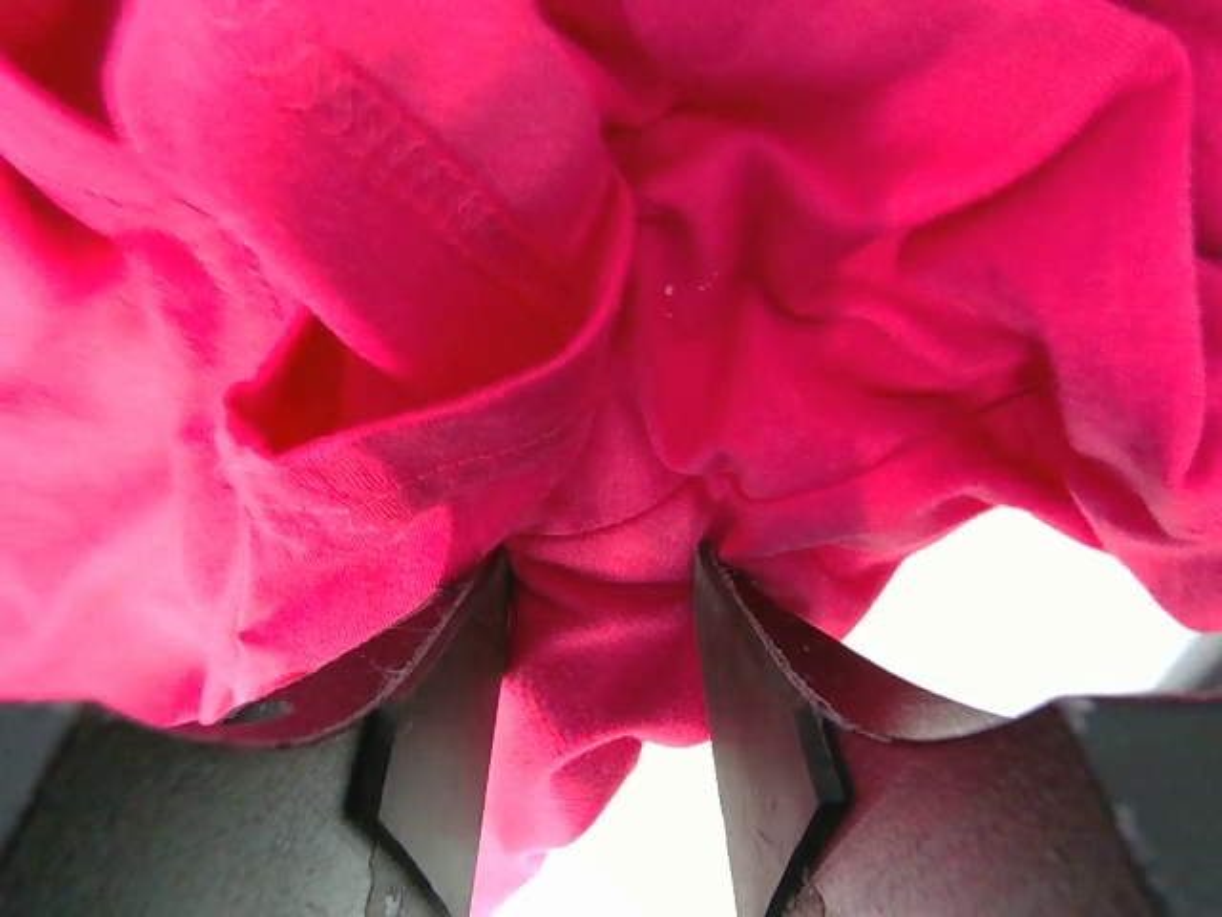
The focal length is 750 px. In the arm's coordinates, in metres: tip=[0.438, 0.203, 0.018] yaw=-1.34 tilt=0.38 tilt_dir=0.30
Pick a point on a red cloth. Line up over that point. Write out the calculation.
Red cloth: pixel (388, 287)
Where the gripper would land: (597, 565)
Offset right in the image ≈ -0.027 m
Offset up in the image ≈ 0.061 m
Image right, in the arm's axes = (cos(yaw), sin(yaw)) = (cos(-1.34), sin(-1.34)) = (0.229, -0.973)
Image up, in the arm's axes = (-sin(yaw), cos(yaw)) = (0.973, 0.229)
Move = offset right × image right + offset up × image up = -0.027 × (0.229, -0.973) + 0.061 × (0.973, 0.229) = (0.053, 0.040) m
New position = tip + move = (0.438, 0.203) + (0.053, 0.040) = (0.491, 0.243) m
Length of the move = √(0.053² + 0.040²) = 0.066 m
Lined up to begin with (within 0.02 m)? 0.066 ≥ 0.02, so no
